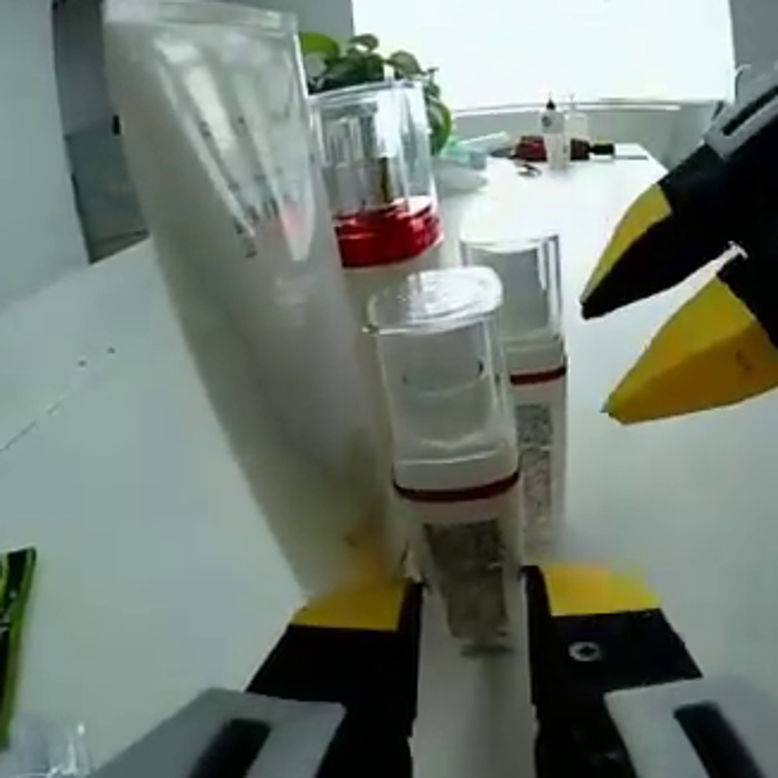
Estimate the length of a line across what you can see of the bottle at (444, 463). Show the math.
True size ≈ 2.5 cm
Edges: (391, 469), (517, 455)
Apparent size = √((517 − 391)² + (469 − 455)²) = 127 px
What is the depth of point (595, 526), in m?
0.19
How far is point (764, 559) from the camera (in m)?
0.16
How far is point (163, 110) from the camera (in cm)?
6.4
